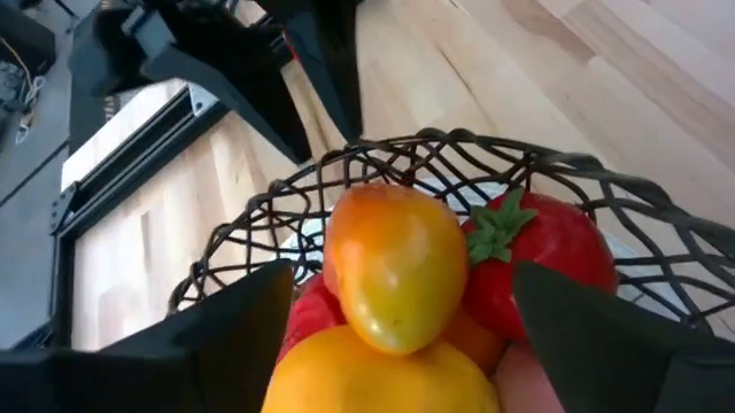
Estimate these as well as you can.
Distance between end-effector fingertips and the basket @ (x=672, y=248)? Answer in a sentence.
I'd put it at 20.7 centimeters.
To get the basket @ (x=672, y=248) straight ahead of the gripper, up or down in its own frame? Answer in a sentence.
Move down.
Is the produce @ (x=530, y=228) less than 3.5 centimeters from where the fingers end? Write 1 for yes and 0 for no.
0
